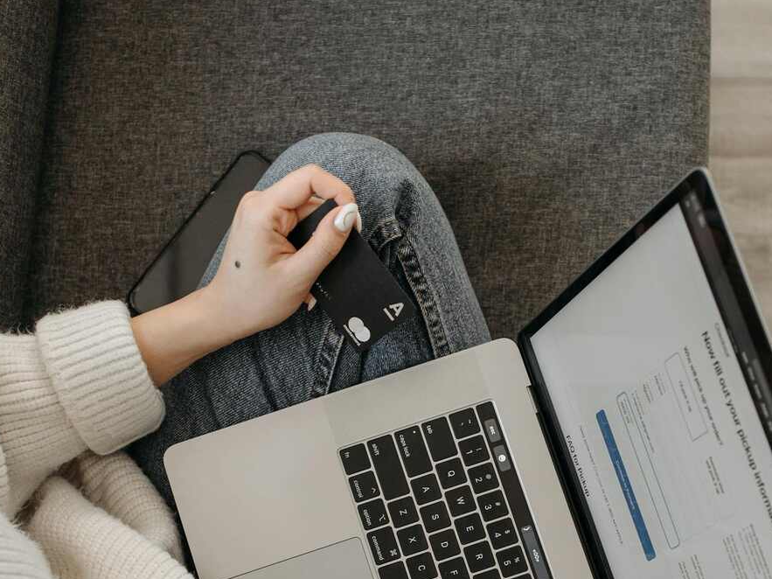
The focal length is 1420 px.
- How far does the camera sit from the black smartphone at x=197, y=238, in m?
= 1.004
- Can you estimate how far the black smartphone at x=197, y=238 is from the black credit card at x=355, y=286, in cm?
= 16.5
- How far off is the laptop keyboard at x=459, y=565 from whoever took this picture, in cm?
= 90.5
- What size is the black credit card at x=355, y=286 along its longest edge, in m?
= 0.090
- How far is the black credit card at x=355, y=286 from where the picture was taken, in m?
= 0.902
